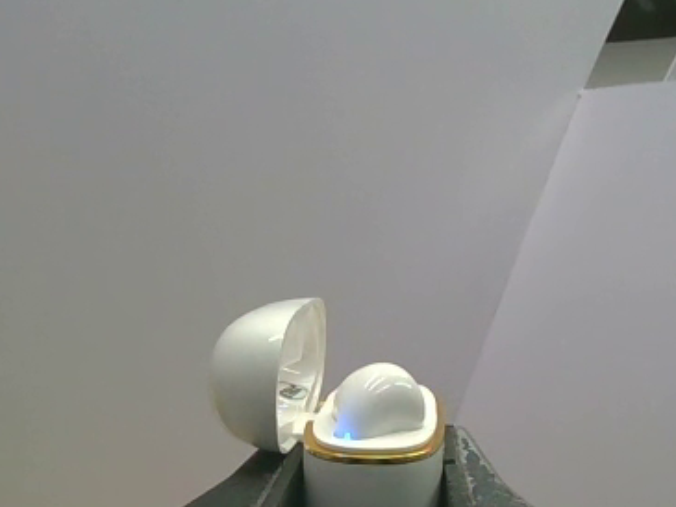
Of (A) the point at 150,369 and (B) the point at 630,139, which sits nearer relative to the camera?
(A) the point at 150,369

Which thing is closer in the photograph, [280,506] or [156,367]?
[280,506]

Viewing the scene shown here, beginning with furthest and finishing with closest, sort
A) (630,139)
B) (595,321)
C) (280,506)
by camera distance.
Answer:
1. (630,139)
2. (595,321)
3. (280,506)

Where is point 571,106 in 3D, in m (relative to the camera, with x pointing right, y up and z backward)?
(0.362, 0.228, -1.115)

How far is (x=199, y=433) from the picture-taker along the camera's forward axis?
2.686 feet

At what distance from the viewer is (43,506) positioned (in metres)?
0.727

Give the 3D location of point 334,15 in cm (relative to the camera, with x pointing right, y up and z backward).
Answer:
(-0.2, 26.1, -83.5)

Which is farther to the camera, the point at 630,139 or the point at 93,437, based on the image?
the point at 630,139

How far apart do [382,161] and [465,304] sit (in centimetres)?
26.6

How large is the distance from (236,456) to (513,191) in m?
0.552

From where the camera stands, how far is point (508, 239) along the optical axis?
3.541 ft

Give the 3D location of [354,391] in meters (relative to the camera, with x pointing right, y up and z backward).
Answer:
(0.003, -0.022, -0.114)

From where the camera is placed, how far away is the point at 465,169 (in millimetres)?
1001

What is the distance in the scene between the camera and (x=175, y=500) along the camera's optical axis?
812mm

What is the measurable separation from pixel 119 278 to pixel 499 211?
1.833 ft

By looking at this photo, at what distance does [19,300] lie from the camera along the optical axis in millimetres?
692

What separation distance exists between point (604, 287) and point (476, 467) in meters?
0.922

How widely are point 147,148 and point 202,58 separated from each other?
4.20 inches

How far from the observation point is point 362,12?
2.808 feet

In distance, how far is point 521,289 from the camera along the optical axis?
3.520ft

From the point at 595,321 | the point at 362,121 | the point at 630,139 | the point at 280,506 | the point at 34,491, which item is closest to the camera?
the point at 280,506

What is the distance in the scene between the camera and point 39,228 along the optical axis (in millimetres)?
693

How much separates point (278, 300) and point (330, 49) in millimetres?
290
